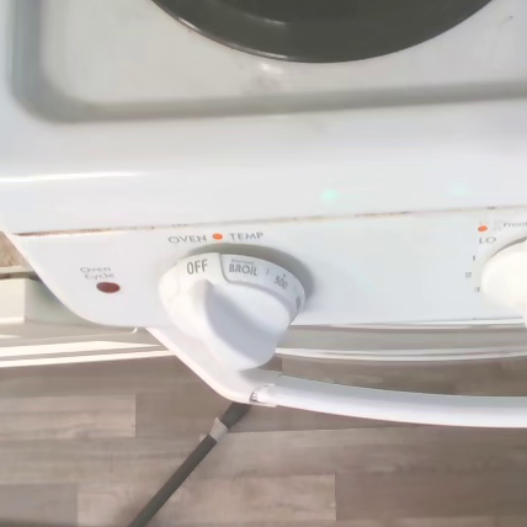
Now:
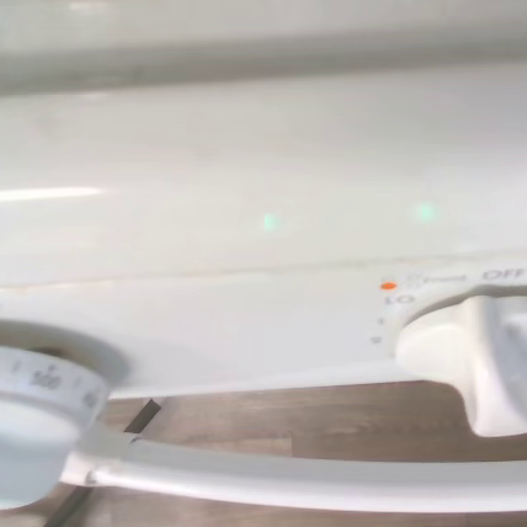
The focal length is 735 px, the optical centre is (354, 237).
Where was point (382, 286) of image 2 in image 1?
[478, 228]
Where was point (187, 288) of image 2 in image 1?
[369, 226]
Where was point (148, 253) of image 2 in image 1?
[356, 199]
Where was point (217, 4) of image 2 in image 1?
[397, 68]
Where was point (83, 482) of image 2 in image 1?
[246, 401]
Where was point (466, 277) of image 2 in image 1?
out of view
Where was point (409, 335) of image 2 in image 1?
[492, 265]
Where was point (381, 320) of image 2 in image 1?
[474, 257]
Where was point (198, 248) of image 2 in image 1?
[384, 196]
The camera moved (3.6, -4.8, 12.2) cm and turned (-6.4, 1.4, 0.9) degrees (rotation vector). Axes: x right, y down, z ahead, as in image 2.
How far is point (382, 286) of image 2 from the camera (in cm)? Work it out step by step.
In image 1: (478, 228)
Lens distortion: small
Without the rotation = (478, 228) rotated by (6.4, -1.4, -0.9) degrees = (460, 144)
Parallax in y = 144 - 286 = -142 px
Pixels from centre = 144 - 237 = -93 px
Depth = (focal length * move down - pixels from centre * move ahead) / parallax = (735 * (-4.8) - (-93) * 12.2) / (-142) = (-3528 - (-1134.6)) / (-142) = -2393.4 / (-142) = 16.9 cm
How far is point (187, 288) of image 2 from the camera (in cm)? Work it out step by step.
In image 1: (369, 226)
Lens distortion: small
Without the rotation = (369, 226) rotated by (6.4, -1.4, -0.9) degrees = (350, 143)
Parallax in x = 350 - 187 = 163 px
Pixels from centre = 350 - 354 = -4 px
Depth = (focal length * move right - pixels from centre * move ahead) / parallax = (735 * 3.6 - (-4) * 12.2) / 163 = (2646 - (-48.8)) / 163 = 2694.8 / 163 = 16.5 cm
